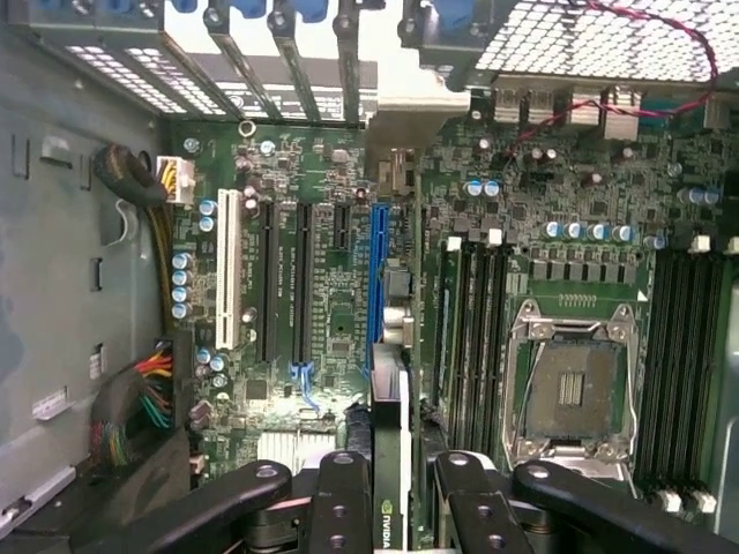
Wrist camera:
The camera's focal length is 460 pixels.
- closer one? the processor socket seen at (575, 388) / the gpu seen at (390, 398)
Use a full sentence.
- The processor socket seen at (575, 388) and the gpu seen at (390, 398) differ in depth, and the closer of them is the gpu.
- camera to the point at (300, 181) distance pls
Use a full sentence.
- From the lens, the point at (300, 181) is about 25.2 cm away.
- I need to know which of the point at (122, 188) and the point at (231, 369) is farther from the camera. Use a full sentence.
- When the point at (122, 188) and the point at (231, 369) are compared by camera distance, the farther is the point at (231, 369).
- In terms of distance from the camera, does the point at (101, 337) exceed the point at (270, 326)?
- no
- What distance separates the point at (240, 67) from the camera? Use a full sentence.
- Seen from the camera, the point at (240, 67) lies at a depth of 17.2 cm.
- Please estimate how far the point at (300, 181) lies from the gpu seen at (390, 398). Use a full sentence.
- The segment joining the point at (300, 181) and the gpu seen at (390, 398) has a length of 15.6 cm.
